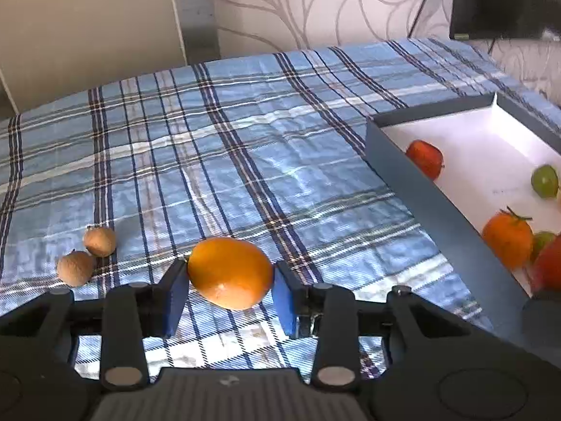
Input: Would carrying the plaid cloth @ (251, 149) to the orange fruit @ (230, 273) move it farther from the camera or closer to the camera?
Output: closer
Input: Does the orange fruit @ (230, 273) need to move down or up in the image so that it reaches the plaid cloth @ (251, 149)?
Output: up
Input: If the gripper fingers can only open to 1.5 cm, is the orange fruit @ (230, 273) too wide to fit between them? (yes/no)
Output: yes
